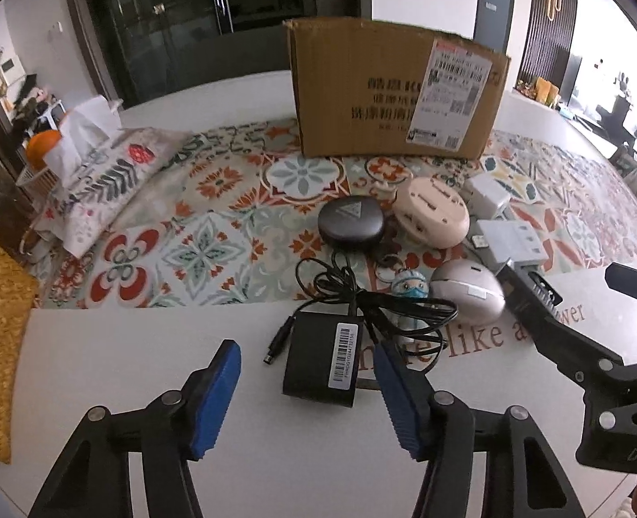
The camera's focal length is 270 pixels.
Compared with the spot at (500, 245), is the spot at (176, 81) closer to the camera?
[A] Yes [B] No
B
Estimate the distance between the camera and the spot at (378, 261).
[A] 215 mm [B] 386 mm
A
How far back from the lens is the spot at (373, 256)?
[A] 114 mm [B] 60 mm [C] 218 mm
C
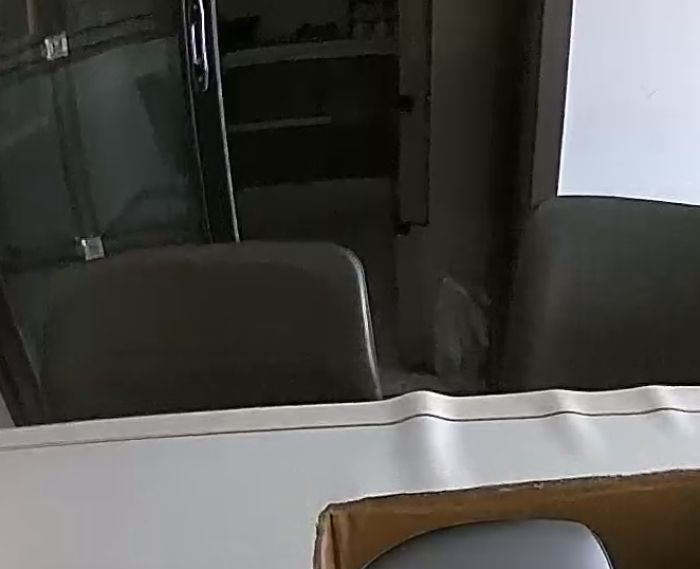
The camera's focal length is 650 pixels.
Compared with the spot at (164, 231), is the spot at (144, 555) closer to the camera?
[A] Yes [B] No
A
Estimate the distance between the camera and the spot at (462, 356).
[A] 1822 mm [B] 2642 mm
A
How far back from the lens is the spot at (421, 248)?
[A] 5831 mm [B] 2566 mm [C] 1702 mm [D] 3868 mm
C
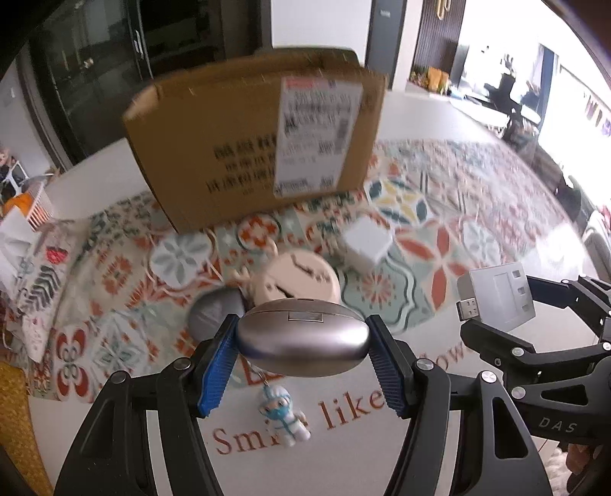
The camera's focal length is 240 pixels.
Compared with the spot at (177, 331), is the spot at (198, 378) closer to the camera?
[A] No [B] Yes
B
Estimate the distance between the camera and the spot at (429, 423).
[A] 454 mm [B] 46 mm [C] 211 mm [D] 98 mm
B
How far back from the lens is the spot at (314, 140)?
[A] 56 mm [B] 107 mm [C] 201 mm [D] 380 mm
C
